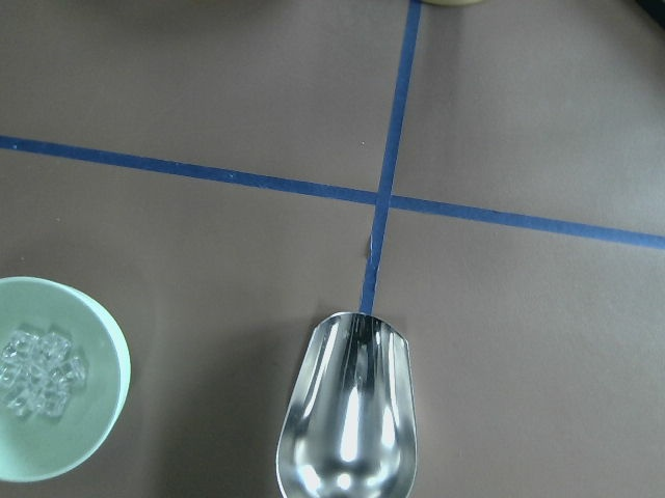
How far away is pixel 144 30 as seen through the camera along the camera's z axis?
37.2 cm

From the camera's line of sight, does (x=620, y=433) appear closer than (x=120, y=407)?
No

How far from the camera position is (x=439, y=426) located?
371mm

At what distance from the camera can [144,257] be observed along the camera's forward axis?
1.218 ft

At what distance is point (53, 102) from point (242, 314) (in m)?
0.221

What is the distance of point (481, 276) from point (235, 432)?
0.737 feet

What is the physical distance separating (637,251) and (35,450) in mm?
477

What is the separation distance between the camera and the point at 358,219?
37.2 cm

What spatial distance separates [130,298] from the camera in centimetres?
37.1

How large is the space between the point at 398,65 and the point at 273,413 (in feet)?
0.938

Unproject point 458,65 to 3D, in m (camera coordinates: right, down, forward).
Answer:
(0.097, -0.141, 0.373)

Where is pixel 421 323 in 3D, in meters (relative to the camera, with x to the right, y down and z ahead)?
(0.068, 0.059, 0.372)

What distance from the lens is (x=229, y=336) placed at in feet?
1.216

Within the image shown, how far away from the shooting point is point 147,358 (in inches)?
14.59

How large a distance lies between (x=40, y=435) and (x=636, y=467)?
455 mm

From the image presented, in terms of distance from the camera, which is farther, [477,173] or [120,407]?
[477,173]

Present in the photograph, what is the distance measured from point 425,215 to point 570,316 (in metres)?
0.137

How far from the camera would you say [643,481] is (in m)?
0.370

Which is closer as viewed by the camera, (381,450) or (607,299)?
(381,450)

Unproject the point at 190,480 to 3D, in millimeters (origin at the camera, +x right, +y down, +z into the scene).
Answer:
(-110, 180, 369)

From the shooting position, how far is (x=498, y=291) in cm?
37.2
